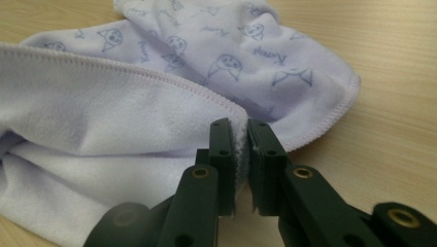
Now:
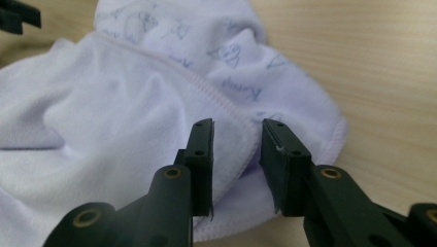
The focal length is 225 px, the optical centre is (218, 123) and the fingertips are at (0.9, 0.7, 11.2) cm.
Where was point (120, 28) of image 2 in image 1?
[148, 7]
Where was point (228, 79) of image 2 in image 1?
[258, 48]
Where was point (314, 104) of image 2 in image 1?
[333, 64]
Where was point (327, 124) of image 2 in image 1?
[344, 76]
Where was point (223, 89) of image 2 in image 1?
[254, 55]
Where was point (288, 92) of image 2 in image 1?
[308, 57]
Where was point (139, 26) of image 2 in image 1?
[169, 5]
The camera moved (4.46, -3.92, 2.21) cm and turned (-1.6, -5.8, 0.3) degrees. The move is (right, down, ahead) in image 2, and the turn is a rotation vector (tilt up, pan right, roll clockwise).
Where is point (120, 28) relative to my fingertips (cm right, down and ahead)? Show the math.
In image 1: (148, 7)
Lens distortion: small
With the camera's turn undone = (148, 7) rotated by (1.6, 5.8, -0.3) degrees = (171, 2)
Disparity in x = 171 - 120 = 51 px
Pixels from centre = 171 - 218 = -47 px
Depth = (focal length * move right - pixels from centre * move ahead) / disparity = (225 * 4.46 - (-47) * 2.21) / 51 = (1003.5 - (-103.87)) / 51 = 1107.37 / 51 = 21.7 cm
Right of the camera = (x - centre x) * depth / focal length = (120 - 218) * 21.7 / 225 = -9.5 cm
Down from the camera = (y - centre y) * depth / focal length = (28 - 123) * 21.7 / 225 = -9.2 cm
Offset = (right, down, depth) - fingertips = (-9.5, -9.2, 21.7) - (0.9, 0.7, 11.2) = (-10.4, -9.9, 10.5) cm
Would the fingertips close on that exact spot? no
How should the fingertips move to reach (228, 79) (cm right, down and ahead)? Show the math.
In image 1: (258, 48)
Lens distortion: small
With the camera's turn undone = (258, 48) rotated by (1.6, 5.8, -0.3) degrees = (282, 39)
Disparity in x = 282 - 228 = 54 px
Pixels from centre = 282 - 218 = 64 px
Depth = (focal length * move right - pixels from centre * move ahead) / disparity = (225 * 4.46 - 64 * 2.21) / 54 = (1003.5 - 141.44) / 54 = 862.06 / 54 = 16.0 cm
Right of the camera = (x - centre x) * depth / focal length = (228 - 218) * 16.0 / 225 = 0.7 cm
Down from the camera = (y - centre y) * depth / focal length = (79 - 123) * 16.0 / 225 = -3.1 cm
Offset = (right, down, depth) - fingertips = (0.7, -3.1, 16.0) - (0.9, 0.7, 11.2) = (-0.2, -3.8, 4.8) cm
Would the fingertips close on that exact spot? no
